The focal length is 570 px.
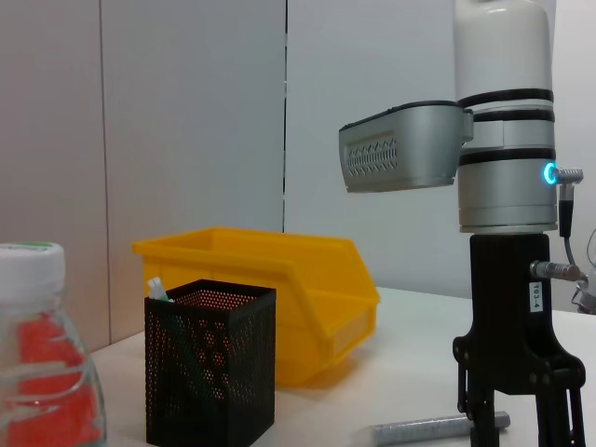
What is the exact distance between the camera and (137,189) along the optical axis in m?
0.639

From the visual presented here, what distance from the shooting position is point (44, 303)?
219mm

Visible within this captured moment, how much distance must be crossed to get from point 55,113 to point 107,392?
0.261 metres

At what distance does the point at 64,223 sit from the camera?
55.4 cm

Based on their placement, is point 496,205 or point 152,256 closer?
point 496,205

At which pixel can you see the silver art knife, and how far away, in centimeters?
[437, 429], 43.0 centimeters

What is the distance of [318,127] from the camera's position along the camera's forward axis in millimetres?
910

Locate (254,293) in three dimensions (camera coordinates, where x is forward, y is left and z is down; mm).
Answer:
(445, 29, 54)

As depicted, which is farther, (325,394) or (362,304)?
(362,304)

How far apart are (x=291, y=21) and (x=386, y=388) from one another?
612 millimetres

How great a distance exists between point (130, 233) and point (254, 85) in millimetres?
323

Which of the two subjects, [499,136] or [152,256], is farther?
[152,256]

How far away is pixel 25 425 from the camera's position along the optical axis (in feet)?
0.704

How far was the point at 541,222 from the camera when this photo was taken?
0.301 meters

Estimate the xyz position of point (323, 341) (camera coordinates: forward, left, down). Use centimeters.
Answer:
(48.4, -2.7, 9.9)

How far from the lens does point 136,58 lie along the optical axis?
2.038 ft

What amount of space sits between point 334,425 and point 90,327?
0.287m

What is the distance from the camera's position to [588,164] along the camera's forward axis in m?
1.848
